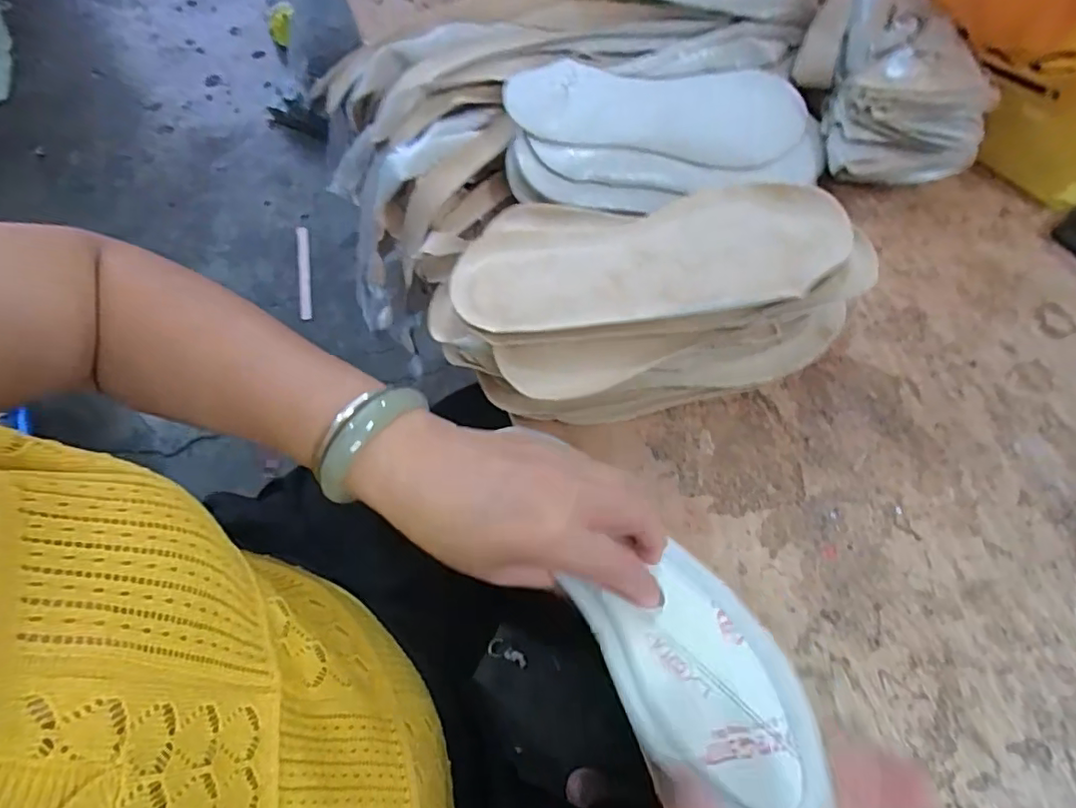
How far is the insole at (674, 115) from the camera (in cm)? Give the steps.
Endpoints: (503, 106), (807, 123)
Real size ≈ 22.9 cm
Size in the image = √((807 - 503)² + (123 - 106)²) = 304 px
Focal length ≈ 580 px
Distance from the camera = focal length × real size / size in the image = 580 × 22.9 / 304 = 43.7 cm
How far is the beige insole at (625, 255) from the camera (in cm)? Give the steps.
Endpoints: (449, 278), (854, 244)
Real size ≈ 24.5 cm
Size in the image = √((854 - 449)² + (278 - 244)²) = 406 px
Distance from the camera = focal length × real size / size in the image = 580 × 24.5 / 406 = 35.0 cm
